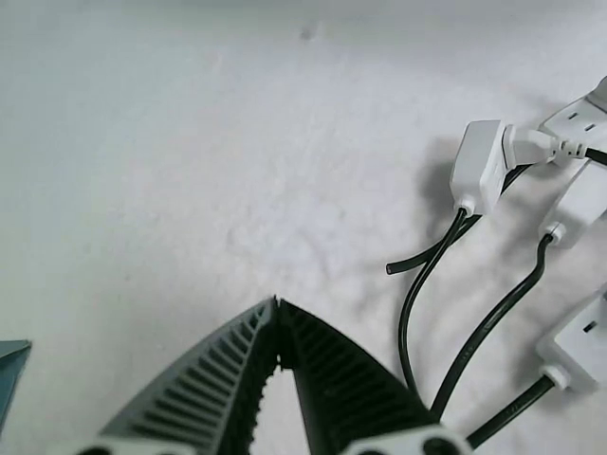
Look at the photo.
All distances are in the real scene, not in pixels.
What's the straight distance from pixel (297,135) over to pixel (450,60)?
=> 0.111 m
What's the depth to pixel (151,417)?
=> 0.082 m
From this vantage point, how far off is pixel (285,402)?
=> 0.186 m
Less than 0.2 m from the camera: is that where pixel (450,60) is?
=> no
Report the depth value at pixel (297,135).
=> 0.258 m
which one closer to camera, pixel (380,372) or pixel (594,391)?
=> pixel (380,372)
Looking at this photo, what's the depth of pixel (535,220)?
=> 0.213 m
